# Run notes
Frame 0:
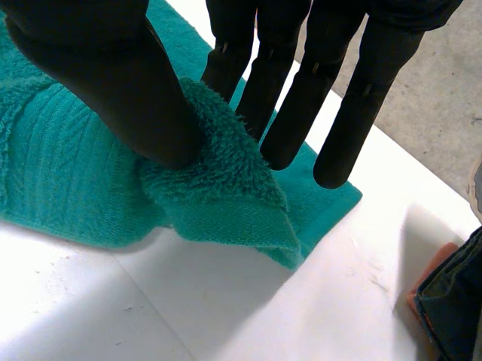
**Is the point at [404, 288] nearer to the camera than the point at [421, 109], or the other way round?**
The point at [404, 288].

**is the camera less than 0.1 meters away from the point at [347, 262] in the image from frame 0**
No.

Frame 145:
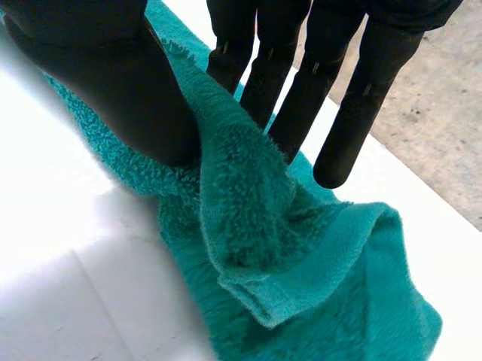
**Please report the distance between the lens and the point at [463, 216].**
0.487 meters.

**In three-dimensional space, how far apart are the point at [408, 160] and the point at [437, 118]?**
0.081 meters.

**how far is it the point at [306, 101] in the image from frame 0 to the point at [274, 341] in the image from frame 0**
0.135 meters.

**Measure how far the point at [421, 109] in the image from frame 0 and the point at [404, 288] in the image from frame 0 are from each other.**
0.389 meters.

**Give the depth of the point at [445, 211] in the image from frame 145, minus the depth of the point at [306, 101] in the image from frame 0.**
0.308 meters.

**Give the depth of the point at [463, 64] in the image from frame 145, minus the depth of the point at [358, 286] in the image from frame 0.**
0.221 meters.

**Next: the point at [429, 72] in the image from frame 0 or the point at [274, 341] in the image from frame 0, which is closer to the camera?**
The point at [274, 341] in the image from frame 0.

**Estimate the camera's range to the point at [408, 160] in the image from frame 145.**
0.522 meters.

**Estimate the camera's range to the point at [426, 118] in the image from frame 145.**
0.496 meters.

